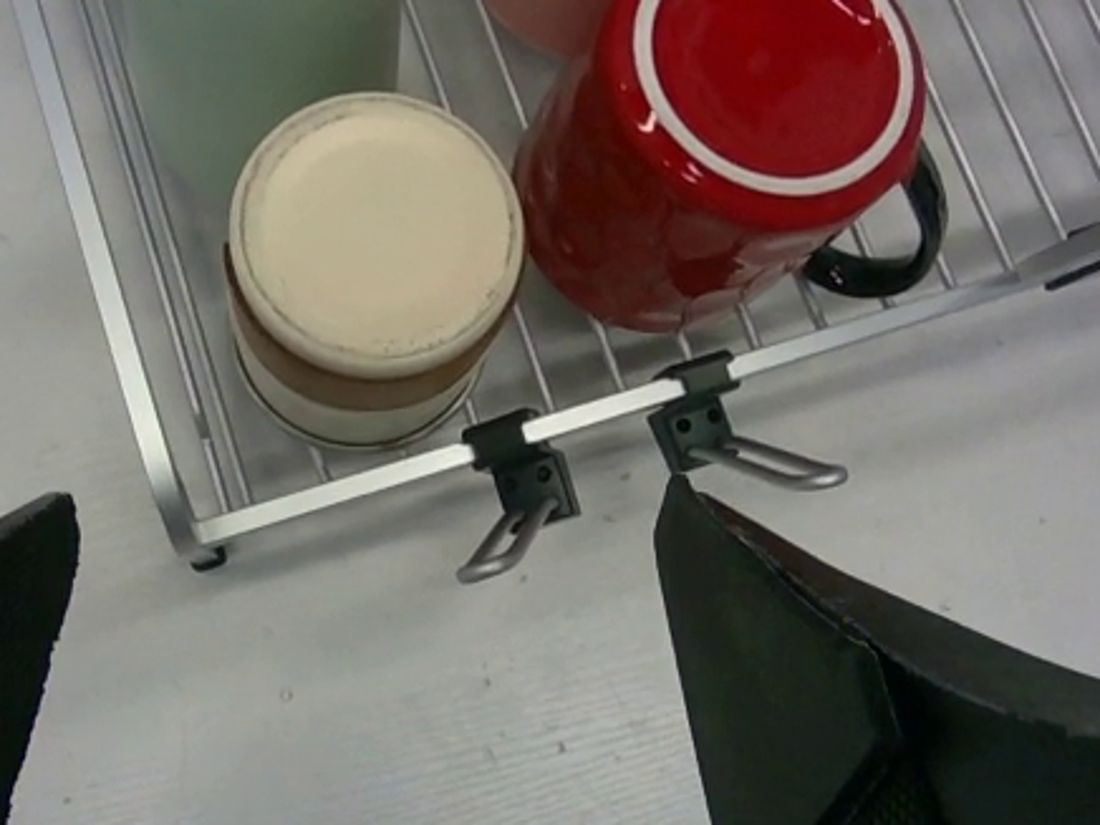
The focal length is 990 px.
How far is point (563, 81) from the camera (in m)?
0.261
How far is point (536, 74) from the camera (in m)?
0.365
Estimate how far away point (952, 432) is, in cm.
36.0
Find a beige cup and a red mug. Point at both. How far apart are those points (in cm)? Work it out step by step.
Beige cup: pixel (379, 243), depth ~ 20.9 cm
Red mug: pixel (743, 109), depth ~ 22.8 cm
Gap in the image plane ~ 9.0 cm
Depth gap = 22.8 - 20.9 = 1.9 cm
Distance = sqrt(gap in the image plane**2 + depth gap**2) = sqrt(9.0**2 + 1.9**2) = 9.2 cm
